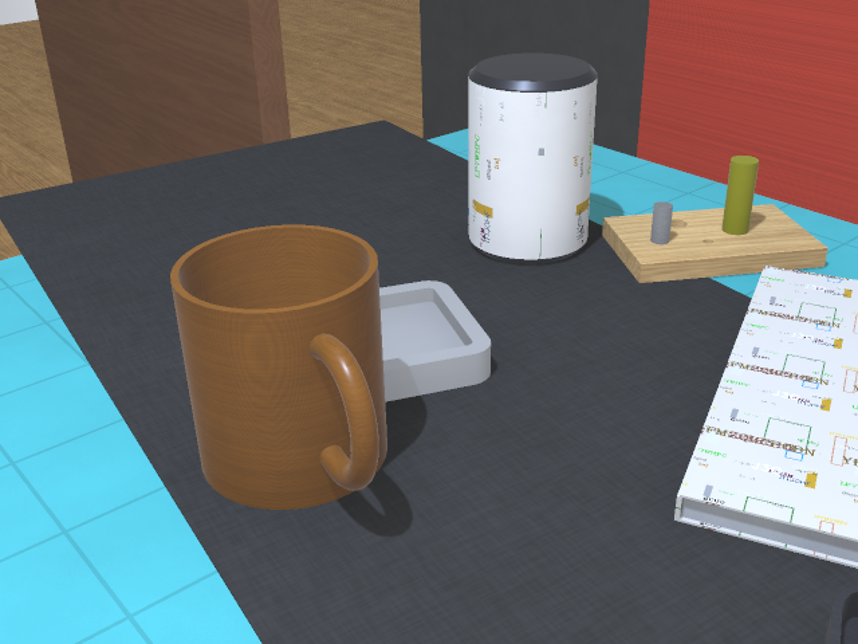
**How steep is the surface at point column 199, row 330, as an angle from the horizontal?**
90 degrees

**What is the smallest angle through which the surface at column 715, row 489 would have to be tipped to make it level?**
0 degrees

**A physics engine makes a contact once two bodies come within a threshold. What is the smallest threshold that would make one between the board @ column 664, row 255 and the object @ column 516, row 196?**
12 mm

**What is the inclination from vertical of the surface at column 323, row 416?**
0 degrees

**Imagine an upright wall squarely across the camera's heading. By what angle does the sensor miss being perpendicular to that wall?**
61 degrees

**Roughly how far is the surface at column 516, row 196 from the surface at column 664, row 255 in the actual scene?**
92 mm

